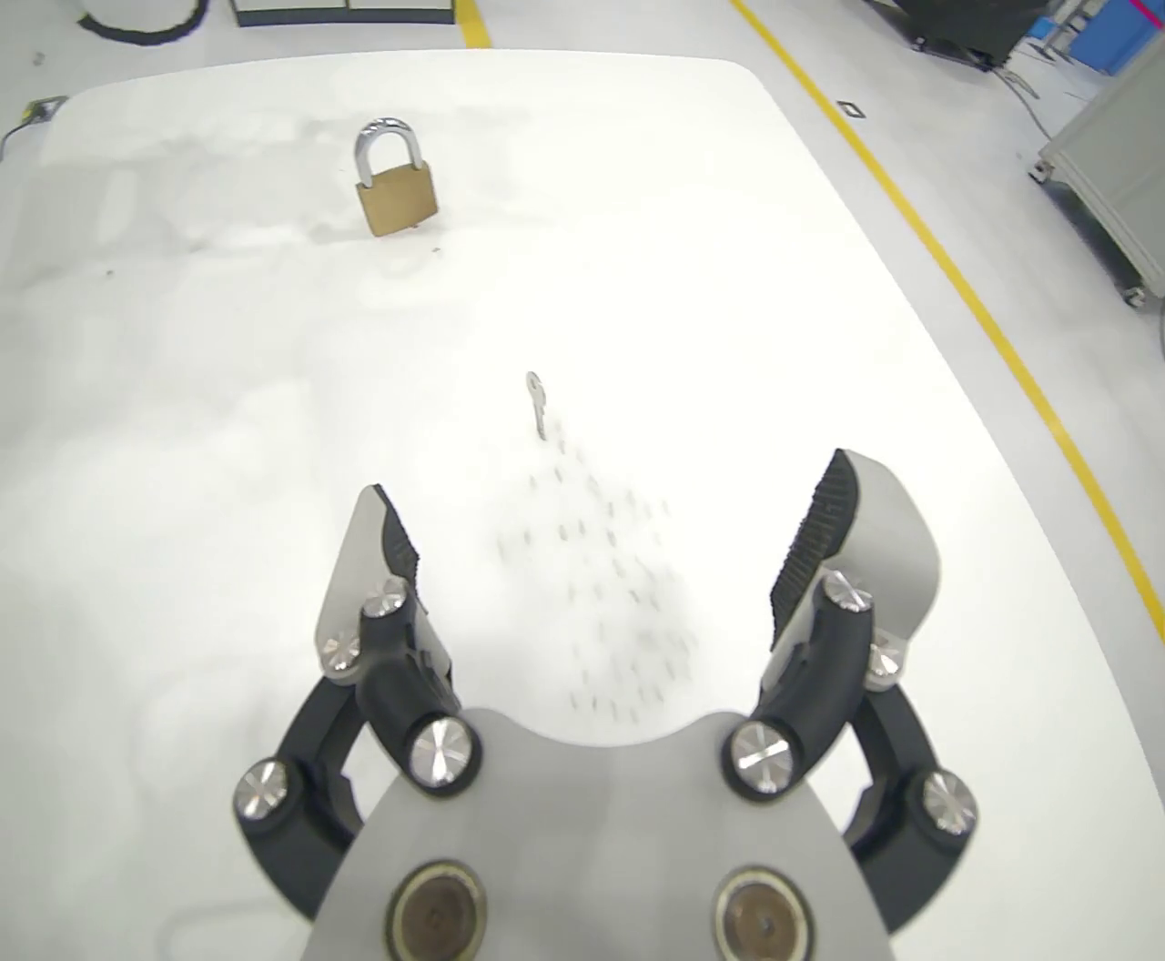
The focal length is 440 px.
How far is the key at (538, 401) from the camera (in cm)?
25.5
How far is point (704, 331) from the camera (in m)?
0.286
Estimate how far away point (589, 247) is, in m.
0.294
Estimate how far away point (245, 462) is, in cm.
20.6
